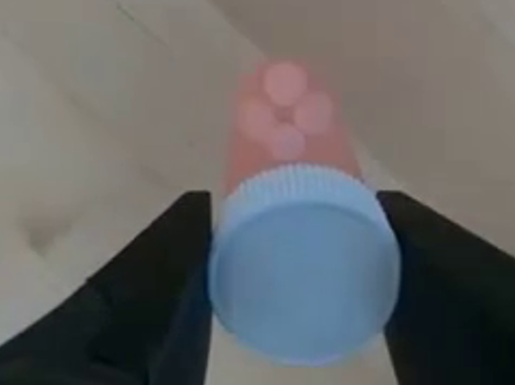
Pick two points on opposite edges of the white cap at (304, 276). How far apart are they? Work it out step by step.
Actual span ~ 2.4 cm
Edge pixels: (304, 165), (304, 364)
Apparent span = 364 - 165 = 199 px
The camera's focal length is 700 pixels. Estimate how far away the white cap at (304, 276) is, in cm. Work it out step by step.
Distance from the camera = focal length * actual span / apparent span = 700 * 2.4 / 199 = 8.4 cm
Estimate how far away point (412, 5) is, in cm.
17.6
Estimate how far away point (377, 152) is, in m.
0.189
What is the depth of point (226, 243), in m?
0.082
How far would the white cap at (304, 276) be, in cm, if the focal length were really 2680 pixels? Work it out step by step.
Distance from the camera = focal length * actual span / apparent span = 2680 * 2.4 / 199 = 32.3 cm
